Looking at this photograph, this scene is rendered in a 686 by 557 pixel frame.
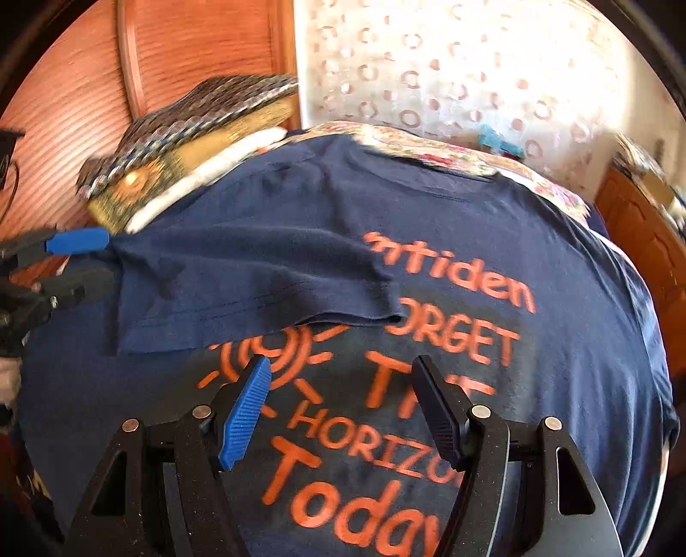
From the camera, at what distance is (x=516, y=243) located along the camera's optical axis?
0.523 feet

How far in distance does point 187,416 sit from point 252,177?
18.0 cm

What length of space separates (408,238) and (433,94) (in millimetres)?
1925

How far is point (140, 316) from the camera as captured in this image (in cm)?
11.0

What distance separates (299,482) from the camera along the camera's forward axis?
0.242ft

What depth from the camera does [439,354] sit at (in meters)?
0.11

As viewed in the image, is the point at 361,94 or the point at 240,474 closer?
the point at 240,474

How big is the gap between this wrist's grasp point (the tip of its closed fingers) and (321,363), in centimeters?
2.7

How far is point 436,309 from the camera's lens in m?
0.12

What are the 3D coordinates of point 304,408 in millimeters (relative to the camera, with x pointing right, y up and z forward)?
(-15, -44, 93)

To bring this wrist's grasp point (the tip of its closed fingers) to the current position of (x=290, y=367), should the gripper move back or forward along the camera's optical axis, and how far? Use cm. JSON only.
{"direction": "back", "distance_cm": 2.5}

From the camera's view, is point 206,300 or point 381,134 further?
point 381,134

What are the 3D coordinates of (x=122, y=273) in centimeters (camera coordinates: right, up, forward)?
(-14.0, 1.2, 12.6)

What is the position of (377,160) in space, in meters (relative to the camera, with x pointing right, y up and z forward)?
(0.033, 0.124, 0.232)

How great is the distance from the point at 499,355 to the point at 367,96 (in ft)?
6.89

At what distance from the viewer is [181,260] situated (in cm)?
13.5

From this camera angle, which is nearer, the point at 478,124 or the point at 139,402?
the point at 139,402

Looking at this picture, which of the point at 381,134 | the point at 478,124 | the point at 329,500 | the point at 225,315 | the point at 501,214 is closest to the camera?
the point at 329,500

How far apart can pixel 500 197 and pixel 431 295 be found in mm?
153

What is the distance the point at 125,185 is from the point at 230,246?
164 mm

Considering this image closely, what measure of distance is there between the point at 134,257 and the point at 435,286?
0.18 meters

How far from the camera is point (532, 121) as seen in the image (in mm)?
1197

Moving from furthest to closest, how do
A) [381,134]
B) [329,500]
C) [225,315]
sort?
[381,134] → [225,315] → [329,500]

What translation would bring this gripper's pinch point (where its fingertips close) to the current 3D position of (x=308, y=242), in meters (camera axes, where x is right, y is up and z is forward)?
(-0.020, 0.063, 0.015)

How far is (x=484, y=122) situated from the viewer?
1399 mm

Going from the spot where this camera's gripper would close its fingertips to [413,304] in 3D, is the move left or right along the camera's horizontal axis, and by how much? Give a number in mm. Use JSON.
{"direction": "right", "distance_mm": 33}

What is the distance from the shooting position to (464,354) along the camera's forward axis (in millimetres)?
106
